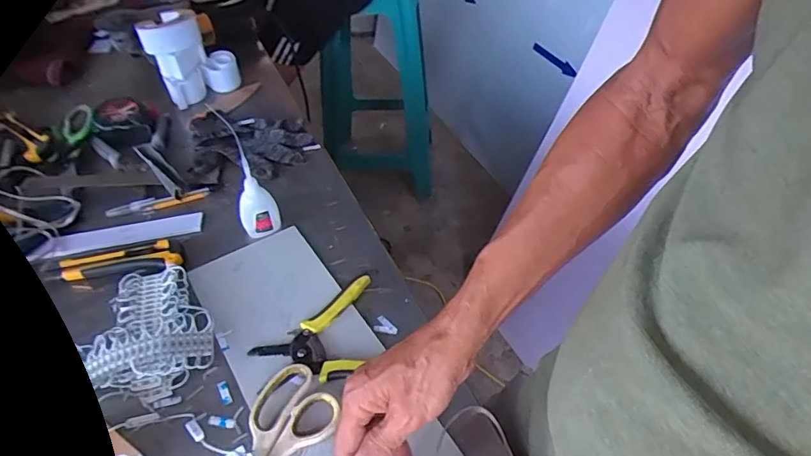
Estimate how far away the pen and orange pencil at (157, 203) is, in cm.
67.2
